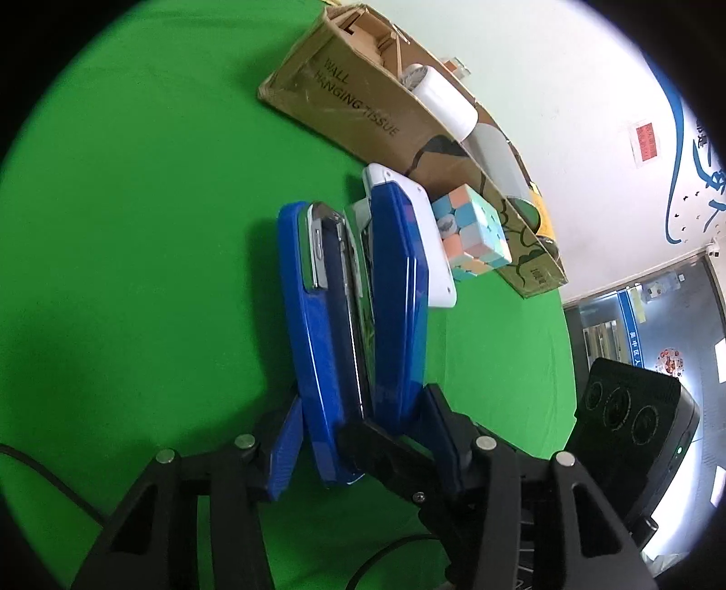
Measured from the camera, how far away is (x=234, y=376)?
0.380ft

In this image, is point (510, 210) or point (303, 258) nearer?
point (303, 258)

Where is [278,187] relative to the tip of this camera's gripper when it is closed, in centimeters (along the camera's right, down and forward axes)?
(-5.3, -11.4, 2.7)

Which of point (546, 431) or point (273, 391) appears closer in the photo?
point (273, 391)

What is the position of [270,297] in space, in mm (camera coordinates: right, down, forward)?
(-48, -8, 137)

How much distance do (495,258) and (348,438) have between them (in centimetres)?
18.0

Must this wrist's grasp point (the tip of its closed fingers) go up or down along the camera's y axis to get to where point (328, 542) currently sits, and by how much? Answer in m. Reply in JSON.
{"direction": "down", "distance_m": 0.089}

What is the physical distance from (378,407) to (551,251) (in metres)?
0.29

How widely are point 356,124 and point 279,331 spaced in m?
0.16

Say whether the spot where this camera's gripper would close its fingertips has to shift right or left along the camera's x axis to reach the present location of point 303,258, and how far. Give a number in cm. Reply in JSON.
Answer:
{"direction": "left", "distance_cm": 2.5}

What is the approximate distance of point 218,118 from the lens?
13.8 centimetres

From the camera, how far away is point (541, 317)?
0.43 metres

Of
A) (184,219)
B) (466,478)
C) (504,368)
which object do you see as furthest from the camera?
(504,368)

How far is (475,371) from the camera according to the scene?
0.781 ft

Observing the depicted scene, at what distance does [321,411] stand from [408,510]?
4.25 inches

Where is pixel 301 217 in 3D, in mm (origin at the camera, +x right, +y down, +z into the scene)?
(-27, -42, 116)

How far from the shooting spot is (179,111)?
0.393 feet

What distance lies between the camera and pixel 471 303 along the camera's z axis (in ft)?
0.87

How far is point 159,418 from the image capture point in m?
0.09

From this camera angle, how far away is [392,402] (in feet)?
0.37

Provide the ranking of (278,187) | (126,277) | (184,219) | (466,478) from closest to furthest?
(466,478) → (126,277) → (184,219) → (278,187)

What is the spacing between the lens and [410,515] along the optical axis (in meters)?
0.15

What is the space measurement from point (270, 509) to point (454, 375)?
0.17 meters

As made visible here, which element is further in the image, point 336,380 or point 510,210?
point 510,210

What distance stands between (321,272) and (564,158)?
137.4 centimetres

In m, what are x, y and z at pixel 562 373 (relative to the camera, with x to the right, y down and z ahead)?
(0.419, 0.126, 0.471)

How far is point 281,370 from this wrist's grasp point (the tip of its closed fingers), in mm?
41
